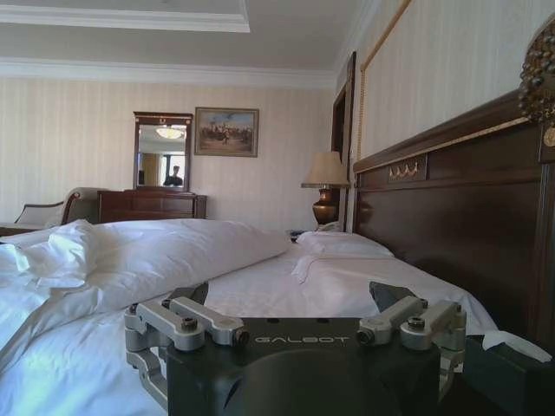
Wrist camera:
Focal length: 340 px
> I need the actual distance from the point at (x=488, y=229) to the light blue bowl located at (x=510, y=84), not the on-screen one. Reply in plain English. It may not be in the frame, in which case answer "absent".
absent
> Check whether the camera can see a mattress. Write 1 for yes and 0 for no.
1
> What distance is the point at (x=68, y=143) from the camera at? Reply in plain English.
Roughly 4.22 metres.
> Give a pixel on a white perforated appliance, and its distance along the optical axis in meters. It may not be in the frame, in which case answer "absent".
absent
